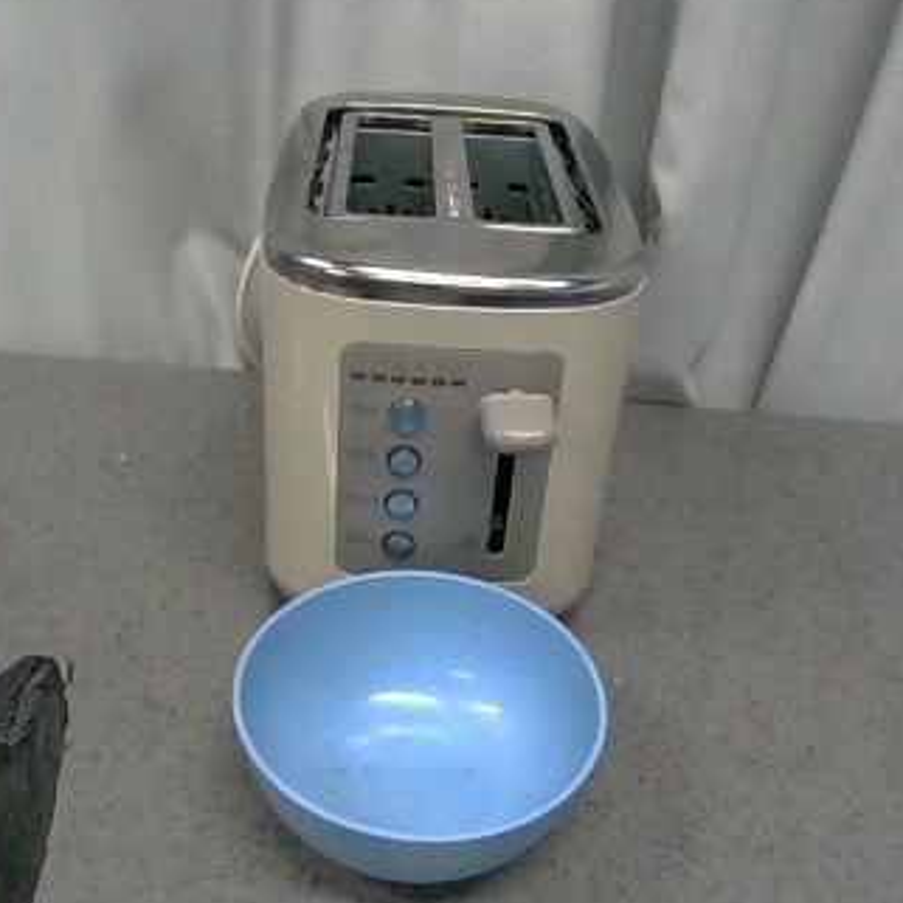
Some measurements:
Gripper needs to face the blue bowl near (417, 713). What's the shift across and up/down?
0.8 centimeters left / 24.5 centimeters down
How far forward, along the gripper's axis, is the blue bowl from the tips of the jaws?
27.8 centimeters
